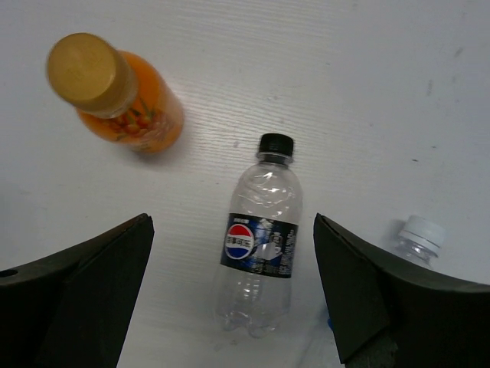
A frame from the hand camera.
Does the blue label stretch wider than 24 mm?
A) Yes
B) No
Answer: A
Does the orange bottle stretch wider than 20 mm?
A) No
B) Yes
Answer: B
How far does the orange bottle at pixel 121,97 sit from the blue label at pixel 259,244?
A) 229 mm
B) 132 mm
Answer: B
